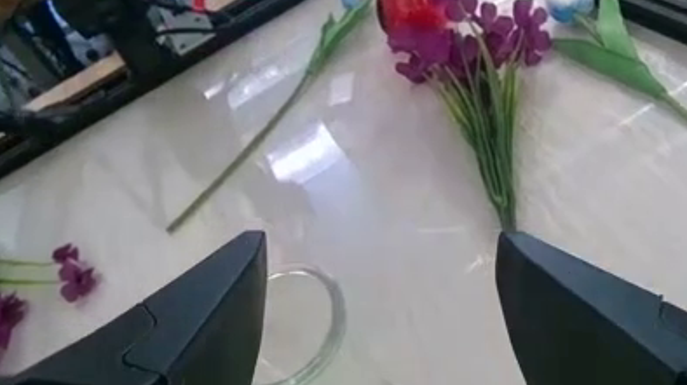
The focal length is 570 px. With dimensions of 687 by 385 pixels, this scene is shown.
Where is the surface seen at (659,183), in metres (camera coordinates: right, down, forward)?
(0.183, -0.005, 0.327)

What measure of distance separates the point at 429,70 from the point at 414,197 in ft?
0.372

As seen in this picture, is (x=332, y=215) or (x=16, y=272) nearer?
(x=332, y=215)

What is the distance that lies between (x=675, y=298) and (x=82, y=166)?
0.551 metres

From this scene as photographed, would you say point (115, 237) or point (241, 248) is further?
point (115, 237)

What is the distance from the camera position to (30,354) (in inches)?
16.97

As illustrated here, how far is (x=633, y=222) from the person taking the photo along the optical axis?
317 mm

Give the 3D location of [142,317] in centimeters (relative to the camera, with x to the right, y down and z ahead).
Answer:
(-2.5, 1.6, 7.1)

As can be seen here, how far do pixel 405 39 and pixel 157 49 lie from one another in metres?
0.325

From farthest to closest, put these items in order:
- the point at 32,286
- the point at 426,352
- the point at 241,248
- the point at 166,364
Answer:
the point at 32,286 > the point at 426,352 > the point at 241,248 > the point at 166,364

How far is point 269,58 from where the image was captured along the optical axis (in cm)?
60.6

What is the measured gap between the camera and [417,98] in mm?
462

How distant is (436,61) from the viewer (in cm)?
41.9

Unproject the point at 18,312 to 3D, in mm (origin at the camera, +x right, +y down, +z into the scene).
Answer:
(-264, 97, 462)

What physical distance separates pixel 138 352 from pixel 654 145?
0.357 meters

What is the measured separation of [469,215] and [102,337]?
0.316 metres

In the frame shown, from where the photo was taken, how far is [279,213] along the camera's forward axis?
432 mm

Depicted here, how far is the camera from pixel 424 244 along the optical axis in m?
0.362

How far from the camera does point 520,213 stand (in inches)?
13.77

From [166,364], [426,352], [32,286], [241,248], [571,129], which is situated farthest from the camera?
[32,286]

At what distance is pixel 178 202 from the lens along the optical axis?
490 millimetres

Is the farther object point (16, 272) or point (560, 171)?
point (16, 272)

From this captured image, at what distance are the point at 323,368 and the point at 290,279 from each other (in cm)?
7.3
